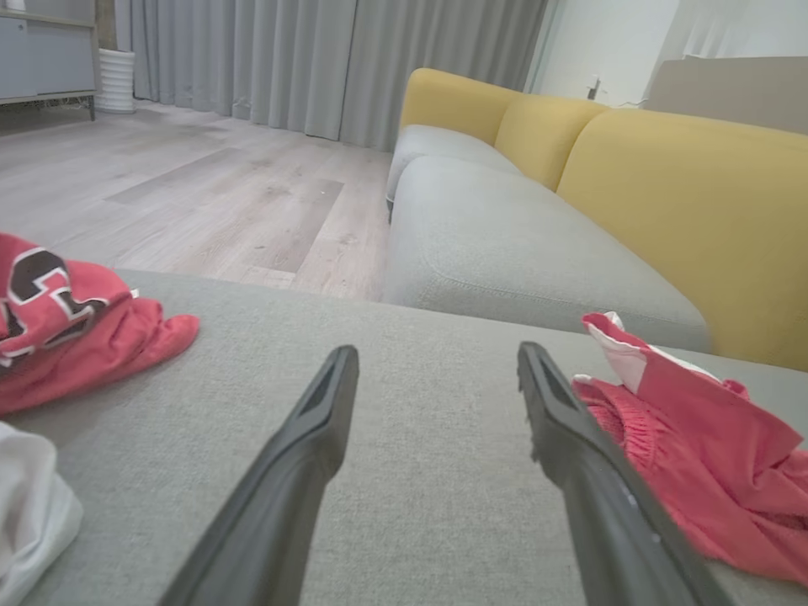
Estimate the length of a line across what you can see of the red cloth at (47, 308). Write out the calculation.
True span ≈ 8.3 cm
Edges: (47, 251), (47, 400)
Span in pixels = 400 - 251 = 149 px
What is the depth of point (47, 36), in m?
1.80
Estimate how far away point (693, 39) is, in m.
1.55
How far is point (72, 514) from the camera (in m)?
0.17
